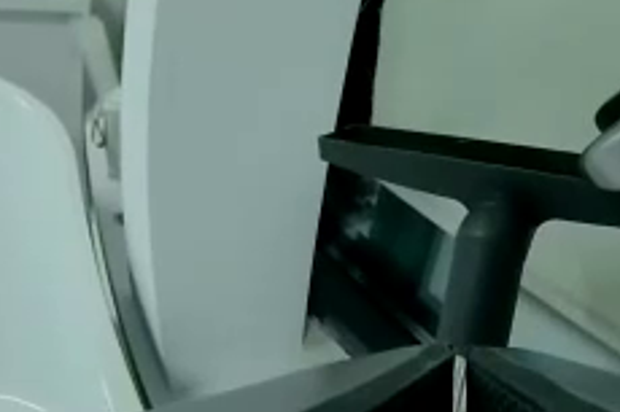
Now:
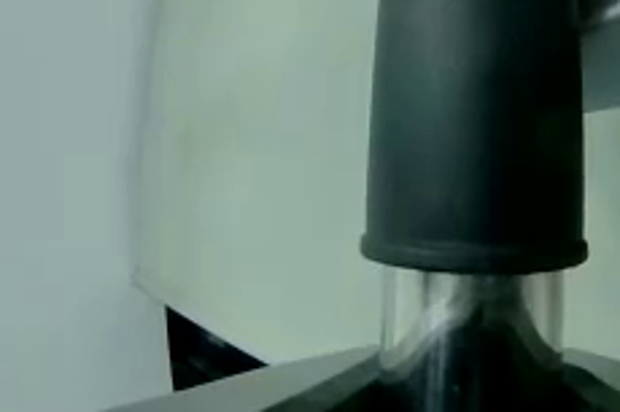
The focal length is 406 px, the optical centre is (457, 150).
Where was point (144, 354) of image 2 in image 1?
[296, 236]
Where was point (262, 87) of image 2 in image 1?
[451, 26]
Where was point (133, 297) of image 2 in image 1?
[299, 187]
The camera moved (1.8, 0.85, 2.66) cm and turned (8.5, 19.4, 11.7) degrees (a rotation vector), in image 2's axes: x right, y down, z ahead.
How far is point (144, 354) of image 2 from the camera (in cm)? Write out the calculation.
In image 1: (296, 236)
Lens distortion: too large to triangulate
Depth ≈ 33.4 cm
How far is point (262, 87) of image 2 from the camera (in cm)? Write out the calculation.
In image 1: (451, 26)
Lens distortion: too large to triangulate
Depth ≈ 30.5 cm
